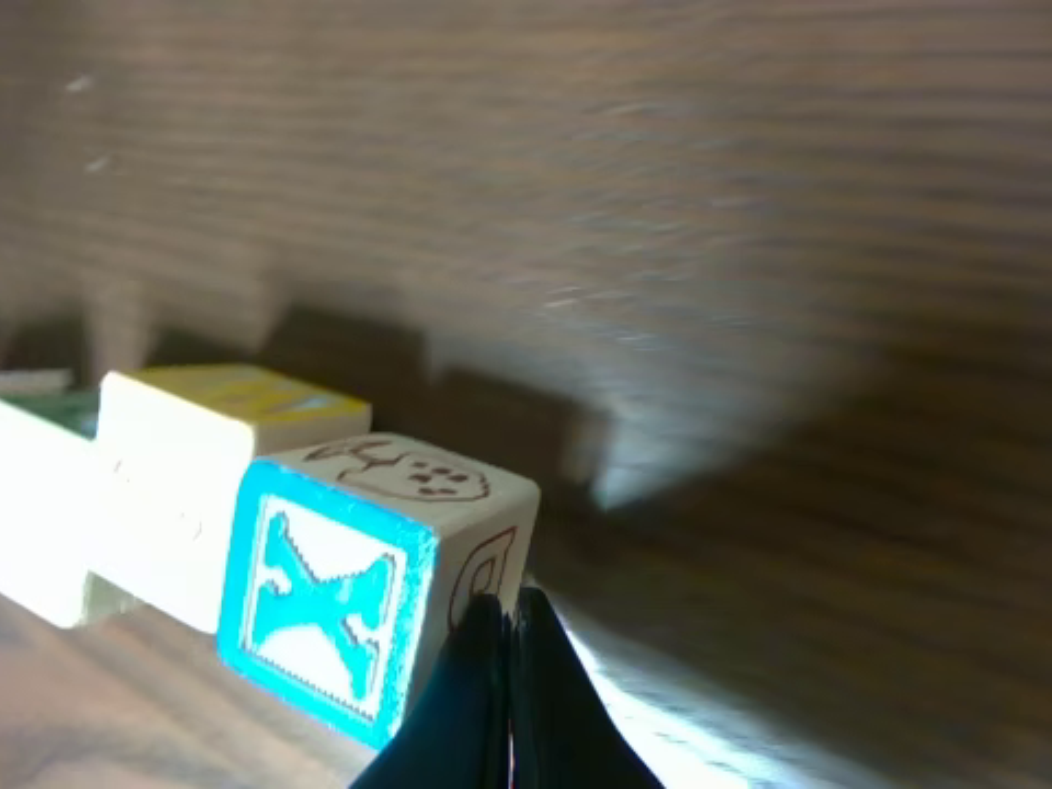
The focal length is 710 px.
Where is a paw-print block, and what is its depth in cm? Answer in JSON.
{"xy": [382, 524], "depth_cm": 8.1}
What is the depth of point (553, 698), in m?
0.066
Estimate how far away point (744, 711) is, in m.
0.095
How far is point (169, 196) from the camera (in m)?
0.135
